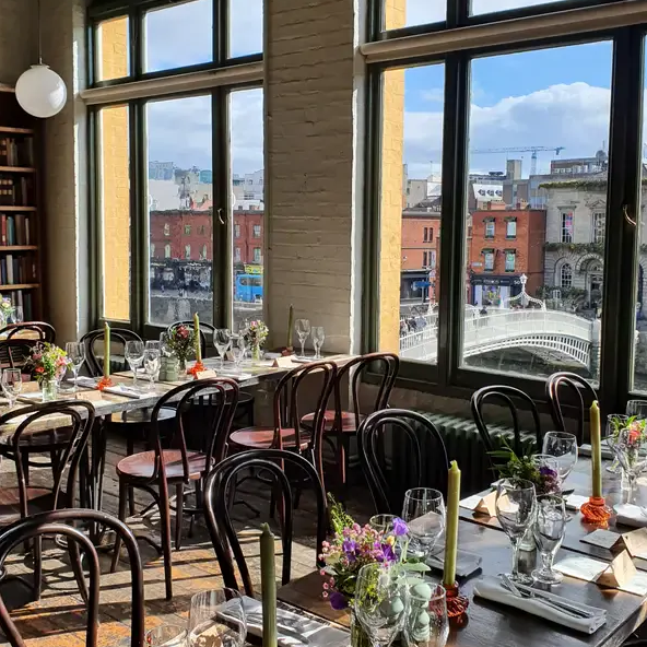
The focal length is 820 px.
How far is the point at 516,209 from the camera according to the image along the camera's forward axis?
4.51 meters

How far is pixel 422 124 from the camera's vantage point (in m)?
4.89

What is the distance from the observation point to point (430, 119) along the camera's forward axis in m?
4.85

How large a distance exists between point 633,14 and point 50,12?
5066 mm

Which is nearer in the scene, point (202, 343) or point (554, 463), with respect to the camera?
point (554, 463)

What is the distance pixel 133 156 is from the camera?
6.56m

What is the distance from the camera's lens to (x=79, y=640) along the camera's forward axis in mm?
3232

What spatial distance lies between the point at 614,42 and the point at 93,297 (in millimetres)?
4792

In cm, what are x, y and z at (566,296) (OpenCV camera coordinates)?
(130, -14, 435)

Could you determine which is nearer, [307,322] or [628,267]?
[628,267]

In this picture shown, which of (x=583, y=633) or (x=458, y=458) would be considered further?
(x=458, y=458)

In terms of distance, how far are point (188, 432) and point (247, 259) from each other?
1296 millimetres

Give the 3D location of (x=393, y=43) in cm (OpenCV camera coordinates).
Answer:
(42, -166, 483)

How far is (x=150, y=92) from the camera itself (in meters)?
6.34

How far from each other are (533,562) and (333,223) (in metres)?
3.46

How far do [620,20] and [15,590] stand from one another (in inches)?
153

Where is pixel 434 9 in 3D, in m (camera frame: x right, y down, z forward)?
(0.65, -1.85, 4.78)

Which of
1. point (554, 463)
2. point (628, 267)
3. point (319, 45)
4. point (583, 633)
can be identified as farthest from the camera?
point (319, 45)

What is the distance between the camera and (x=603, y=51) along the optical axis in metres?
4.12

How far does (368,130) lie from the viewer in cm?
511

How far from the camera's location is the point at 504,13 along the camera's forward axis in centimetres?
444

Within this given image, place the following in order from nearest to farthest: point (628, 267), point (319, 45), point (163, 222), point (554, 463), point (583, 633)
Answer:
1. point (583, 633)
2. point (554, 463)
3. point (628, 267)
4. point (319, 45)
5. point (163, 222)

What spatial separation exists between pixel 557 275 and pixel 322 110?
6.04 feet
